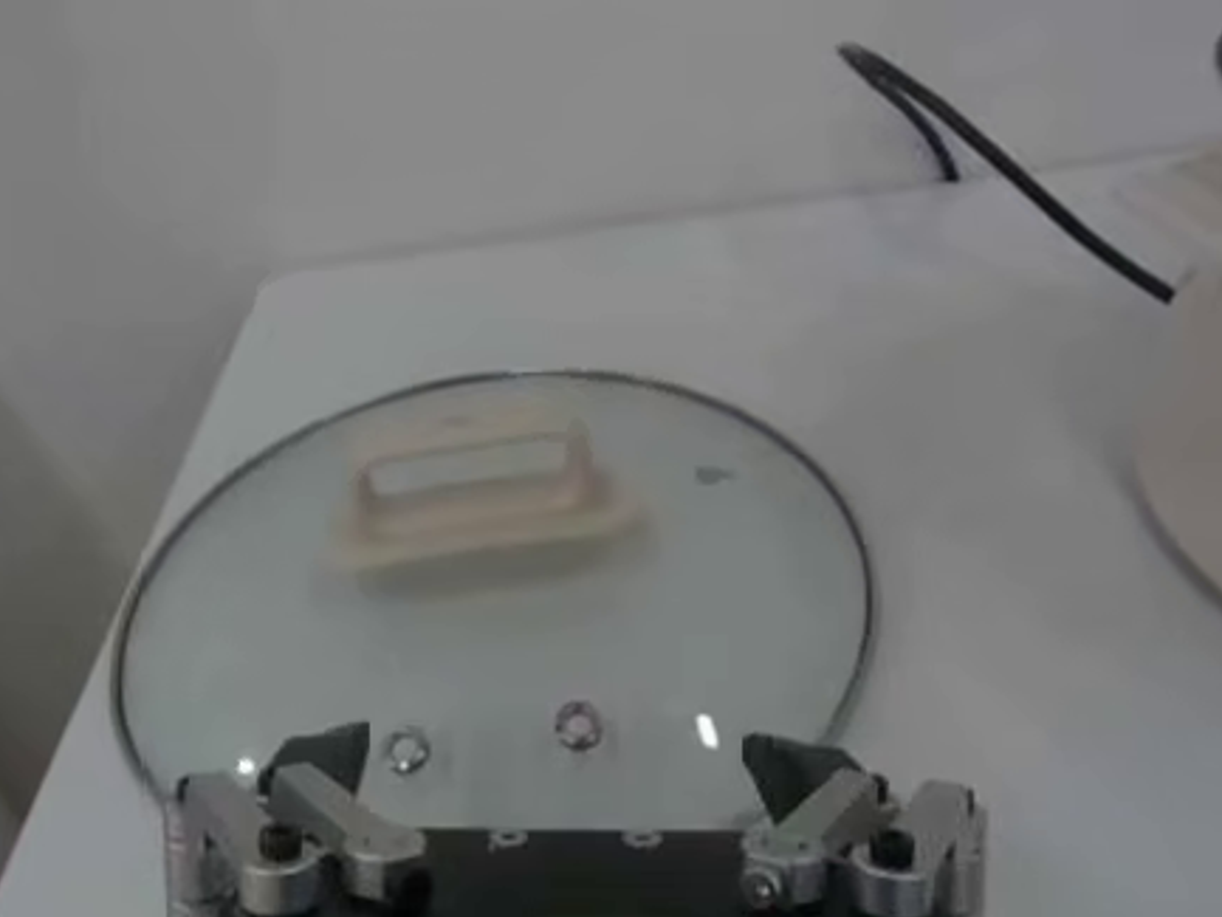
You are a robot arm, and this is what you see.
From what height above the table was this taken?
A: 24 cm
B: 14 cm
A

